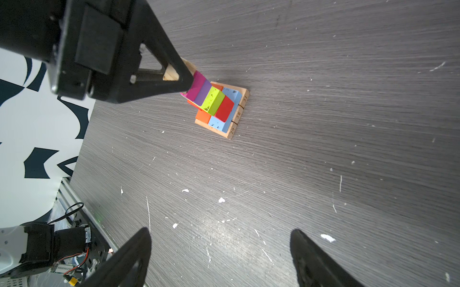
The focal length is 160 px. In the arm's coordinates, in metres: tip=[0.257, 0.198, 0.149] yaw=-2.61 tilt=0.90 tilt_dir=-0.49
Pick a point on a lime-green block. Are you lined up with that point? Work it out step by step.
Lime-green block: pixel (214, 98)
Where the gripper would land, going straight down: (277, 212)
Gap right in the picture ≈ -0.045 m
Gap up in the picture ≈ 0.127 m
Picture right, in the arm's axes = (cos(yaw), sin(yaw)) = (cos(-2.61), sin(-2.61)) = (-0.862, -0.507)
Picture up, in the arm's axes = (-sin(yaw), cos(yaw)) = (0.507, -0.862)
Move = gap right · picture right + gap up · picture up = -0.045 · (-0.862, -0.507) + 0.127 · (0.507, -0.862) = (0.103, -0.087) m
New position = tip + move = (0.257, 0.198) + (0.103, -0.087) = (0.360, 0.111) m
Length of the move = √(0.103² + (-0.087)²) = 0.135 m
Lined up (within 0.02 m)? 0.135 ≥ 0.02, so no
